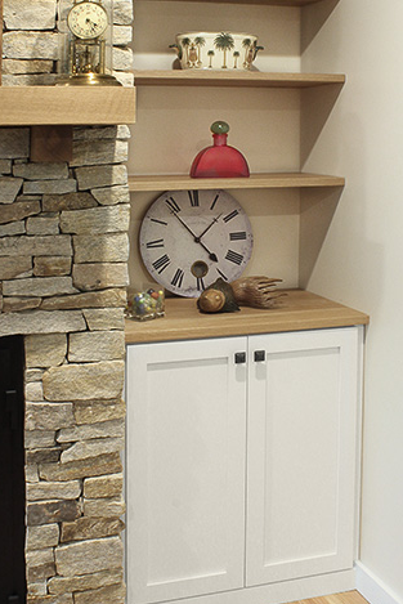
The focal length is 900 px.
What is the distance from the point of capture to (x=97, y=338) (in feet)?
8.25

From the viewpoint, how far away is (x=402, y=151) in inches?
103

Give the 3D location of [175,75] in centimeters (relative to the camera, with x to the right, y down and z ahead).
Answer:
(-8, -69, 275)

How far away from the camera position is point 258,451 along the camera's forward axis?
2.82m

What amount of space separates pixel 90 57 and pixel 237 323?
0.91 metres

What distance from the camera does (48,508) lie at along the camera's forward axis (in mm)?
2535

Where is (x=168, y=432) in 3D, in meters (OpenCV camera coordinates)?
(-0.10, 0.39, 2.71)

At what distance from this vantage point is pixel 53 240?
95.7 inches

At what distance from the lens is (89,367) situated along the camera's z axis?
252cm

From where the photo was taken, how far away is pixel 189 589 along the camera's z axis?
9.19 ft

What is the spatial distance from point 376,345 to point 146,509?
875 mm

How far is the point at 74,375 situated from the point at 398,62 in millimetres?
1294

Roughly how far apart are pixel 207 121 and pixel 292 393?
995 millimetres

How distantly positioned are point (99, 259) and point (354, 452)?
109 centimetres

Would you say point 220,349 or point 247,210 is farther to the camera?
point 247,210

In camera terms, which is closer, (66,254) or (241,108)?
(66,254)

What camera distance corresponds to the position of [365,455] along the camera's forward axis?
2.94 metres

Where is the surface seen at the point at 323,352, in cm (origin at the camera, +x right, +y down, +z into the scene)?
(39, 16, 286)

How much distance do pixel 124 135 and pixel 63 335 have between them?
569 millimetres

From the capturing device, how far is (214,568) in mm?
2830
